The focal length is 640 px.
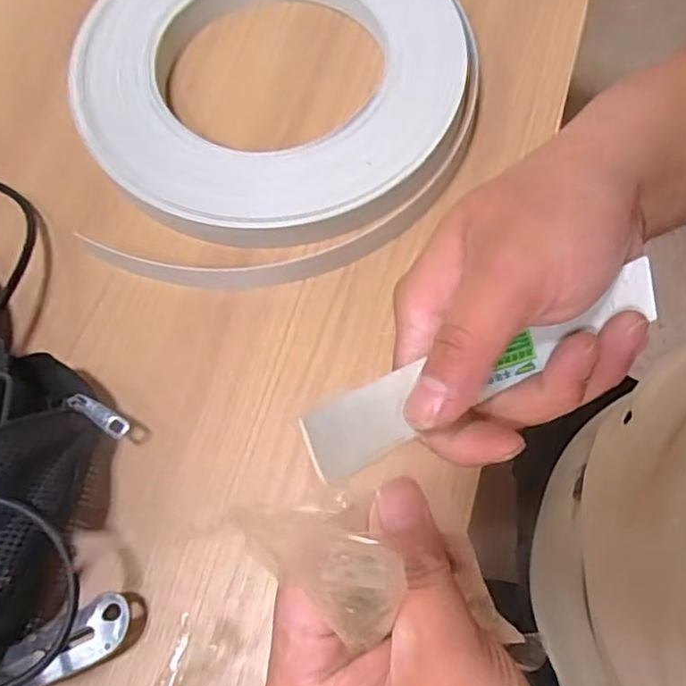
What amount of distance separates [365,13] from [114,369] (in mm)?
311

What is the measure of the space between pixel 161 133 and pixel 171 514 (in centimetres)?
25.1

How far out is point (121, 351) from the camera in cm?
43.7

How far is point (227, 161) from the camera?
46.0 cm

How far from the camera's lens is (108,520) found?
0.389 metres

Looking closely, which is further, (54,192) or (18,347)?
(54,192)

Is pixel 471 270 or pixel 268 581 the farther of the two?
pixel 268 581

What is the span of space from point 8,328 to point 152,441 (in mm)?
124

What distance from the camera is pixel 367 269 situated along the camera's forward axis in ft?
1.437

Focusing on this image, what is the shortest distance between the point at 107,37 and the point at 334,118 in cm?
15.8

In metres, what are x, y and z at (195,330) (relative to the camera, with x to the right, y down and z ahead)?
(-0.089, -0.003, 0.434)

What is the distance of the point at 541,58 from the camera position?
0.506 m

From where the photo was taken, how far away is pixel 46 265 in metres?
0.474

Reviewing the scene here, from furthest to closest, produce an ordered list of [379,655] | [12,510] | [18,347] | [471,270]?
1. [18,347]
2. [12,510]
3. [471,270]
4. [379,655]

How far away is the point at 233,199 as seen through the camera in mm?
445

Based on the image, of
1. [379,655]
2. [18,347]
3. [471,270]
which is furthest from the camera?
[18,347]

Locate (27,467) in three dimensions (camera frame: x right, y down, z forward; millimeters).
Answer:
(-164, 71, 365)

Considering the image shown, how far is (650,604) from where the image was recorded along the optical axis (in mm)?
244

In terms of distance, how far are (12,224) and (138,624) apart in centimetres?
28.3

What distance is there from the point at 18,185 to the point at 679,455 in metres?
0.464

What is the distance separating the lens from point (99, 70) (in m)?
0.500

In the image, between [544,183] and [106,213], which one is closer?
[544,183]

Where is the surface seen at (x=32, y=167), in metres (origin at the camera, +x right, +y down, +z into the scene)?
(-0.207, -0.113, 0.512)
